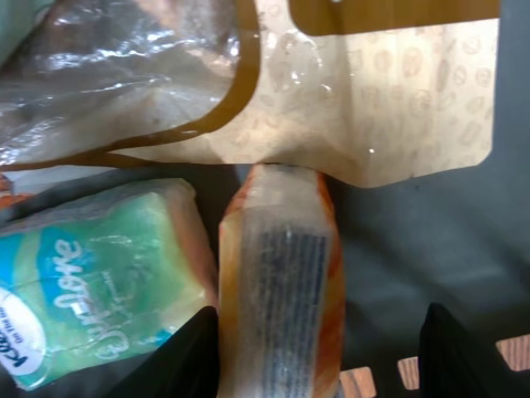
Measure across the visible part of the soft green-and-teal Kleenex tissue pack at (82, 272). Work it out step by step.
Physical span ≈ 5.1 cm
Opposite edges: (62, 206), (111, 361)
Span in the image = √((111 − 62)² + (361 − 206)²) = 163 px
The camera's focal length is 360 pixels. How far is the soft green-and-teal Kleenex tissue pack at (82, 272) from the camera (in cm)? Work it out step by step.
Distance from the camera = focal length × physical span ÷ span in the image = 360 × 5.1 ÷ 163 = 11.3 cm
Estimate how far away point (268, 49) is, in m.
0.088
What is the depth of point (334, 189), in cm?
12.8
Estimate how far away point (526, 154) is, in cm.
12.4
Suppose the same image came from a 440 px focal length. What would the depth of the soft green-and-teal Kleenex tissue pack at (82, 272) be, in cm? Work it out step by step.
Distance from the camera = focal length × physical span ÷ span in the image = 440 × 5.1 ÷ 163 = 13.8 cm
